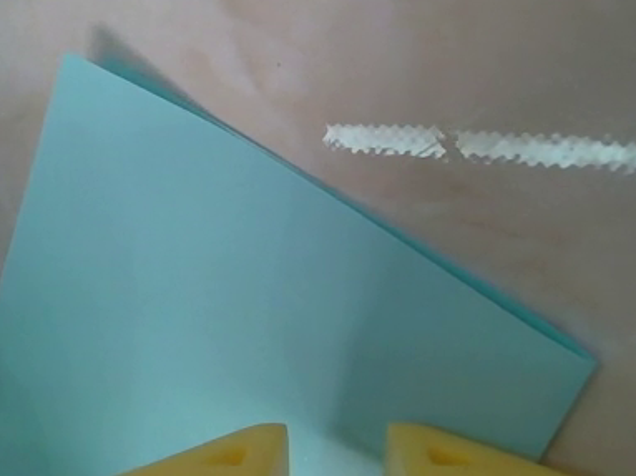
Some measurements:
> Guess how far pixel 530,113 is from the lens. (Unit: cm)
7.6
> Tell me the distance from the camera to pixel 75,146. (Unit: cm)
12.2
> distance camera pixel 322,100
(Unit: cm)
9.2
> What's the z-distance of pixel 351,357 from the camera, in cm?
9.6
> Any idea how far pixel 75,146 is from pixel 205,189, in cm?
3.3
> Pixel 4,179 nearer to the lens than pixel 205,189? Yes or no?
no
> Based on this photo, what's the distance between pixel 351,357 and pixel 4,179, in cm?
9.0
